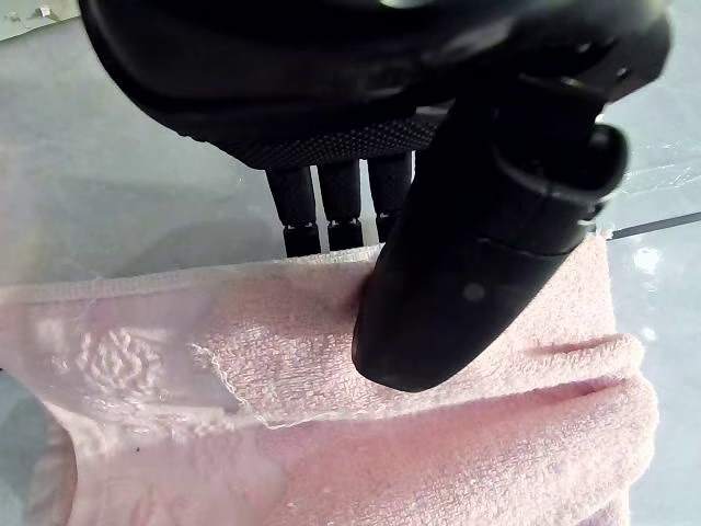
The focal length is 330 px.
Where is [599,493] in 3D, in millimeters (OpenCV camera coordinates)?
(104, 96, 149)

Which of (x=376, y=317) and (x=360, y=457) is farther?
(x=360, y=457)

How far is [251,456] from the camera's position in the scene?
0.165 meters

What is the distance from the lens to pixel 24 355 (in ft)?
0.426

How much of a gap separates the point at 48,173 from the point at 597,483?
1.225 ft

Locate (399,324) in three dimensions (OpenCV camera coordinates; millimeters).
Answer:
(7, 11, 74)

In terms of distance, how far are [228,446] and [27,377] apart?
0.087m

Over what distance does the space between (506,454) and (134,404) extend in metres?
0.166

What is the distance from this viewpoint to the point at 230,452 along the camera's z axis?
0.167 m

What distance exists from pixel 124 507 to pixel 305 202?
17.7cm

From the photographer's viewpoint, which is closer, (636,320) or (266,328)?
(266,328)

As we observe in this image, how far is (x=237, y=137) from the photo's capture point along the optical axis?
6.1 centimetres

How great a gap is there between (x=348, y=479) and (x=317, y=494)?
0.62 inches

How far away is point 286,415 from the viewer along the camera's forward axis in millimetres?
137

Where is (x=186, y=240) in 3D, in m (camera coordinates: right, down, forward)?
(-0.108, -0.022, 0.203)

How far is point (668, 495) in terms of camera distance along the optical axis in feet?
0.882

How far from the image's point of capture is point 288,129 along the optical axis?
59mm

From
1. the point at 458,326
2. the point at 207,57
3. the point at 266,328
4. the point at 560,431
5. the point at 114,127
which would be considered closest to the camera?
the point at 207,57

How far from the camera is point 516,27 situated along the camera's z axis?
1.63 inches

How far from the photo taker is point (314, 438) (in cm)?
16.4

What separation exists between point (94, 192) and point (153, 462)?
167 mm

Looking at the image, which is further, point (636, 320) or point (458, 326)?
point (636, 320)

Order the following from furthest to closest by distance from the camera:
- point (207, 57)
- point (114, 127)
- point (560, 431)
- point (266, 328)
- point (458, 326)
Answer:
point (114, 127) → point (560, 431) → point (266, 328) → point (458, 326) → point (207, 57)
